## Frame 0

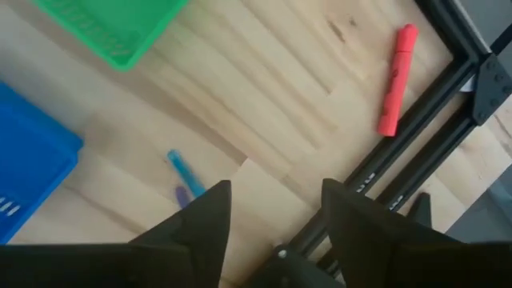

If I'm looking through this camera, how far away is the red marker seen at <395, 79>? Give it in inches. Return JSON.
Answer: {"estimate_in": 11.5}
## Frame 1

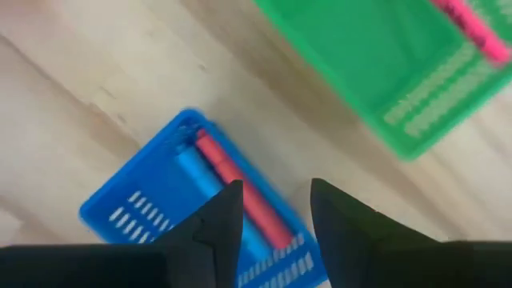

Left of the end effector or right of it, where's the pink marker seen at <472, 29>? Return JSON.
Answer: {"estimate": "right"}
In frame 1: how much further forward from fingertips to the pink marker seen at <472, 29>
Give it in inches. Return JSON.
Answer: {"estimate_in": 2.8}
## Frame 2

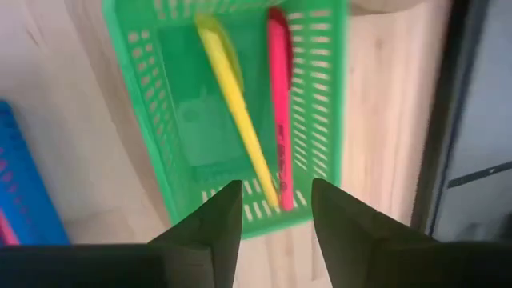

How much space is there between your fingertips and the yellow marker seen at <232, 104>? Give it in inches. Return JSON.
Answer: {"estimate_in": 3.2}
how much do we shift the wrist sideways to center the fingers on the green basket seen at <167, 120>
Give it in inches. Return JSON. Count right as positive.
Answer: {"right_in": -2.6}
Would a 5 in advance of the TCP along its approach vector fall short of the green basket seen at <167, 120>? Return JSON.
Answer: {"estimate": false}
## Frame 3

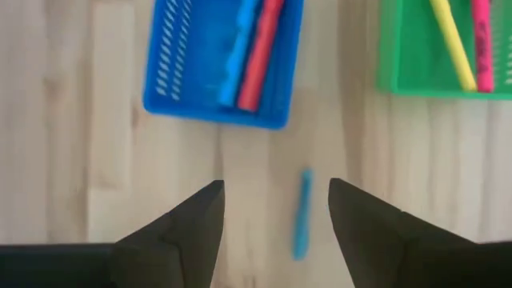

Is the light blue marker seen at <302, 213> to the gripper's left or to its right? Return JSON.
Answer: {"estimate": "right"}
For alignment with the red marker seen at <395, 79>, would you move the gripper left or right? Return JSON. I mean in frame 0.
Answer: {"estimate": "right"}
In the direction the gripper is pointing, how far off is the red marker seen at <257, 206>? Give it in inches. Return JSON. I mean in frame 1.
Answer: {"estimate_in": 3.4}
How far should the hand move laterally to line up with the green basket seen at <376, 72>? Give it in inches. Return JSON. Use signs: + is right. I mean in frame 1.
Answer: {"right_in": 3.3}
